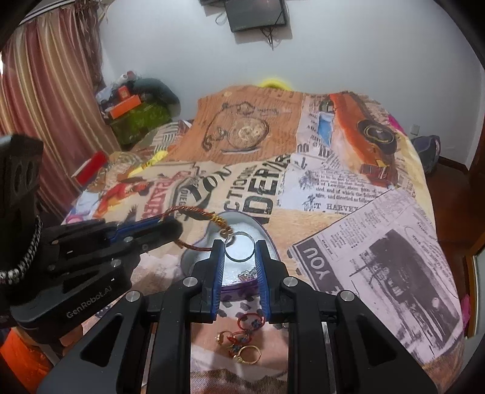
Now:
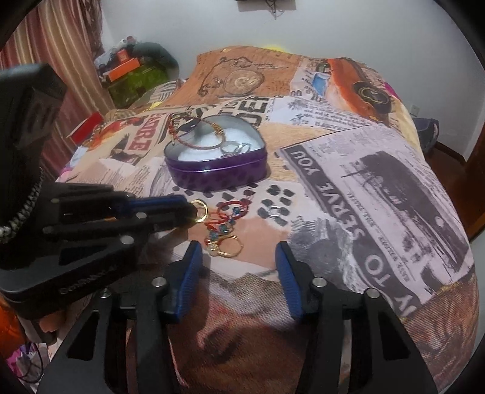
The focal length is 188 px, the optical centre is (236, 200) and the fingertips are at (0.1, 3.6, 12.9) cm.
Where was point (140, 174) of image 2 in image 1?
[157, 275]
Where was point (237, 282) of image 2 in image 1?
[258, 383]
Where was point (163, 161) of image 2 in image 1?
[178, 264]
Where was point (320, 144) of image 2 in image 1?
[332, 234]
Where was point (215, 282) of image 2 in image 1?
[241, 385]
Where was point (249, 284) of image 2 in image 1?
[267, 384]
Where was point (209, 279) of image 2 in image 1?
[236, 383]
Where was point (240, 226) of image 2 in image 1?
[258, 337]
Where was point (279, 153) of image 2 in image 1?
[292, 251]
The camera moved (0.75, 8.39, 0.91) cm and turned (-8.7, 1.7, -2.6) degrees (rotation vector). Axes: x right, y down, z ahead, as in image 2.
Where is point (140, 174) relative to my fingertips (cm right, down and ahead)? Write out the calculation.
In image 1: (157, 275)
Lens distortion: too large to triangulate
Estimated depth ≈ 19.5 cm
Right of the camera ≈ -11.2 cm
Down from the camera ≈ -3.0 cm
From the fingertips = (right, down, depth) − fingertips = (-11.2, -3.0, 19.5) − (0.1, 3.6, 12.9) = (-11.3, -6.6, 6.6) cm
If I closed now, would that point be between the fingertips? no
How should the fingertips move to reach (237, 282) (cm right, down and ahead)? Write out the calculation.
In image 1: (258, 383)
Lens distortion: too large to triangulate
Estimated depth ≈ 11.2 cm
Right of the camera ≈ 0.0 cm
Down from the camera ≈ 5.3 cm
From the fingertips = (right, down, depth) − fingertips = (0.0, 5.3, 11.2) − (0.1, 3.6, 12.9) = (-0.1, 1.7, -1.7) cm
If I closed now, would that point be between the fingertips? maybe
